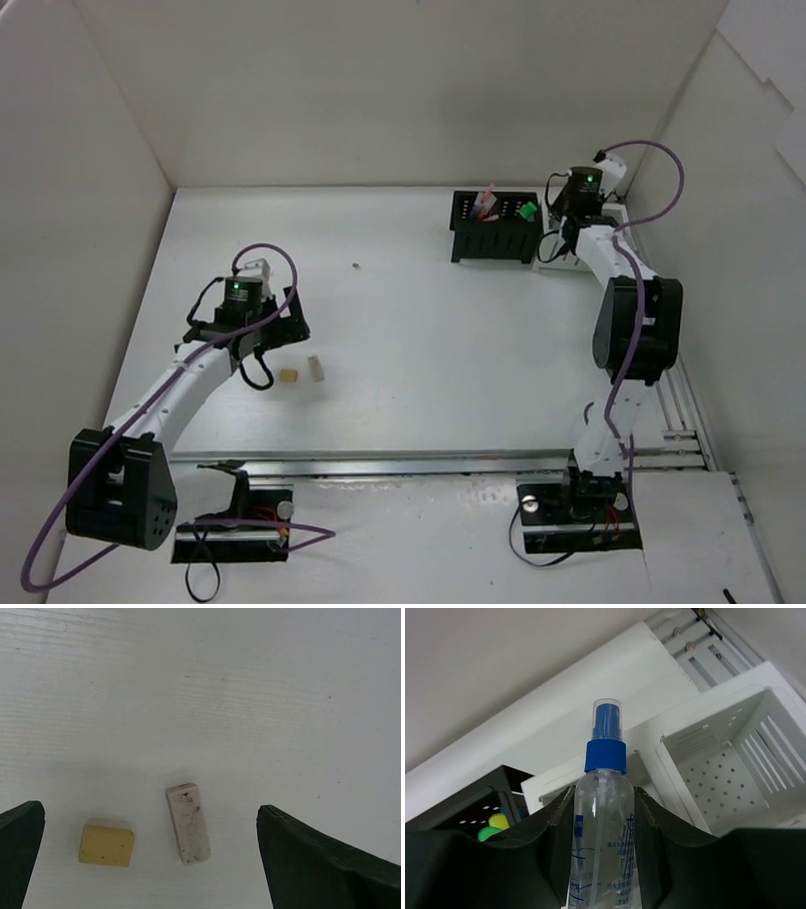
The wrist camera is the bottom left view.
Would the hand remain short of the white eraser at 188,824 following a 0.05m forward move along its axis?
nope
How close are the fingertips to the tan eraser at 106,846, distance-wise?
0.085m in a straight line.
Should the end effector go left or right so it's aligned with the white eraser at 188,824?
Right, no doubt.
